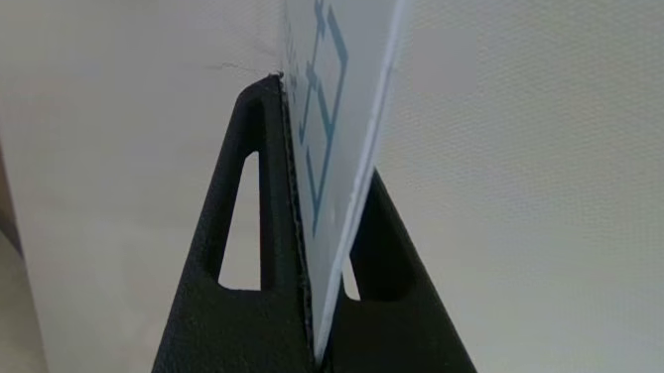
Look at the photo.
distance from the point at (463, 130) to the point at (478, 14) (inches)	1.3
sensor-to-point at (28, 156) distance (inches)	13.7
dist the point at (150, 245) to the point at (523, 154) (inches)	8.2
